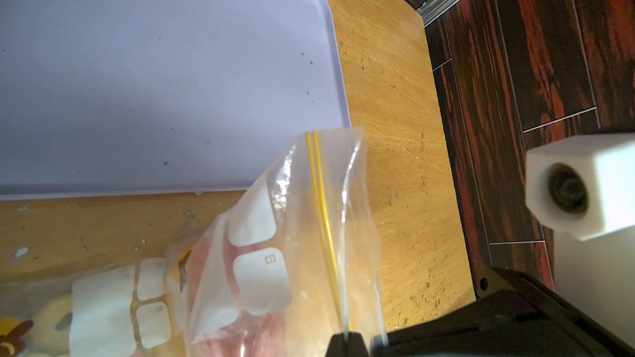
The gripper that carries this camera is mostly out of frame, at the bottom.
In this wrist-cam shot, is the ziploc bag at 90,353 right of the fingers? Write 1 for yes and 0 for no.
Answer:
0
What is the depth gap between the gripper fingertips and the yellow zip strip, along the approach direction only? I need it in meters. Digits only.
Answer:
0.005
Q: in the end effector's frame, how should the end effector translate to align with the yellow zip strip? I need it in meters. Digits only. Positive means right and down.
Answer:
[-0.004, -0.044]
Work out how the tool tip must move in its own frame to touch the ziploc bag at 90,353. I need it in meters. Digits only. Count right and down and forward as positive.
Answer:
[-0.145, 0.041, 0.025]
